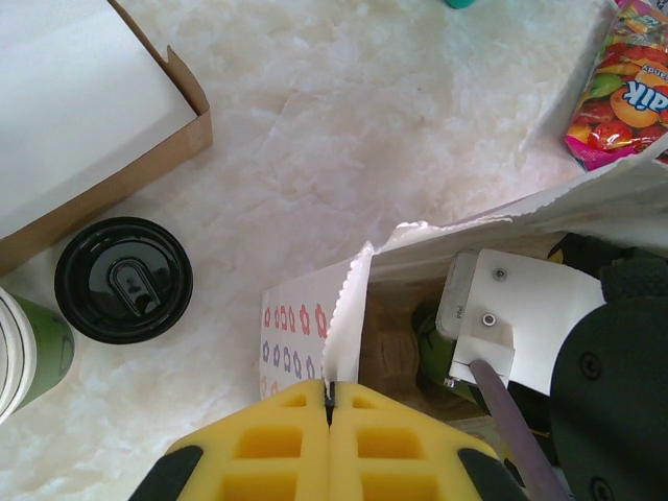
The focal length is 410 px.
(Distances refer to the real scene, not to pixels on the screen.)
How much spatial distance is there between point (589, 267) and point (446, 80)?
299 millimetres

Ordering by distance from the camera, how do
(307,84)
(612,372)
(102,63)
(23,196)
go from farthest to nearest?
(307,84) → (102,63) → (23,196) → (612,372)

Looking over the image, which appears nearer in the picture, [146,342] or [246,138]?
[146,342]

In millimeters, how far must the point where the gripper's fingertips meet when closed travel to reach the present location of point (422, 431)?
29

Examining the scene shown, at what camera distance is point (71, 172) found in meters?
0.303

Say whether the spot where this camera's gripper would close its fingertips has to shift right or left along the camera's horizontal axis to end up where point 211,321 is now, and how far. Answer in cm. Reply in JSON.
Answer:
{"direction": "left", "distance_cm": 9.4}

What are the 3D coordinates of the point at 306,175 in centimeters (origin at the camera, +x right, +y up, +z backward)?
(-1.9, 7.1, -37.2)

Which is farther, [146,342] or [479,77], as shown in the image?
[479,77]

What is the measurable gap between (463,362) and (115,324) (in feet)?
0.790

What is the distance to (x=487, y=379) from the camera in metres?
0.147

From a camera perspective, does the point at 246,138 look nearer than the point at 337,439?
No

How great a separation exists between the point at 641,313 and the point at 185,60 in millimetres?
386

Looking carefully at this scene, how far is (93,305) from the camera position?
0.292m

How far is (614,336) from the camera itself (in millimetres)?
93

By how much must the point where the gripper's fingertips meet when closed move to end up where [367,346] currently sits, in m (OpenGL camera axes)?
(0.031, -0.037, -0.224)

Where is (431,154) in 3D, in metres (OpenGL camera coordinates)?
(0.103, 0.098, -0.406)

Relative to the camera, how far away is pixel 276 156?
0.368 metres

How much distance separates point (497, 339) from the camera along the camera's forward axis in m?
0.166

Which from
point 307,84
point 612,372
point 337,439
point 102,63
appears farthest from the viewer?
point 307,84

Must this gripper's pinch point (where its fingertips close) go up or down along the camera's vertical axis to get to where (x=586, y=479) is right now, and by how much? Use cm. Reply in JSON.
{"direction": "down", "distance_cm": 1.7}

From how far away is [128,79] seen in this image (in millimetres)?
322

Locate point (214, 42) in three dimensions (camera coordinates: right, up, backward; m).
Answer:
(-0.103, 0.194, -0.373)

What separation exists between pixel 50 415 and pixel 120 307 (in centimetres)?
9.3

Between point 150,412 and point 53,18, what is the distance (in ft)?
1.032

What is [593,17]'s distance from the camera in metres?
0.489

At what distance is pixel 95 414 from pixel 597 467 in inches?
12.68

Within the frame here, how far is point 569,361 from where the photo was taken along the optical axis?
107 mm
